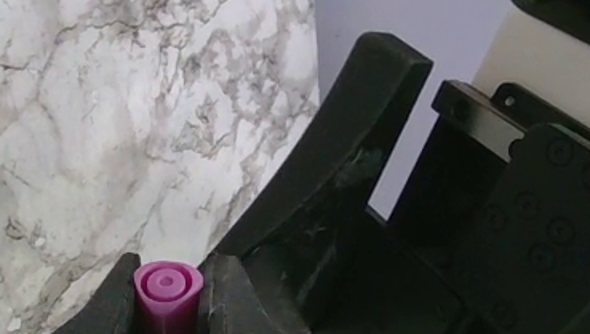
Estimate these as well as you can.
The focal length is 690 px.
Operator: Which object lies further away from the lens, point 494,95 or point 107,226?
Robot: point 107,226
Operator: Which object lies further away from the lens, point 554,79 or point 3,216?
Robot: point 3,216
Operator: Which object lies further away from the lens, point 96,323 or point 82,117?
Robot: point 82,117
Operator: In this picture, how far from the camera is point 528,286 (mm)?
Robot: around 172 millimetres
